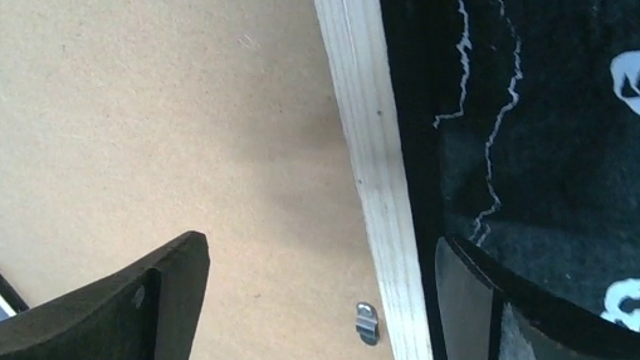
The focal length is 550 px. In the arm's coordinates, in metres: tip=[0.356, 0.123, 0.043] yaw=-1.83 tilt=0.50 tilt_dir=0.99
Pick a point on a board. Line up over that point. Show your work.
Board: pixel (69, 44)
Where the gripper would land: (354, 196)
Error right in the picture ≈ -0.106 m
Error up in the picture ≈ 0.026 m
Picture right, in the arm's axes = (cos(yaw), sin(yaw)) = (cos(-1.83), sin(-1.83)) = (-0.256, -0.967)
Picture up, in the arm's axes = (-sin(yaw), cos(yaw)) = (0.967, -0.256)
Move = error right · picture right + error up · picture up = -0.106 · (-0.256, -0.967) + 0.026 · (0.967, -0.256) = (0.052, 0.096) m
Goal = tip + move = (0.356, 0.123) + (0.052, 0.096) = (0.408, 0.219) m
Distance to move = √(0.052² + 0.096²) = 0.109 m
Lined up to begin with (within 0.02 m)? 0.109 ≥ 0.02, so no
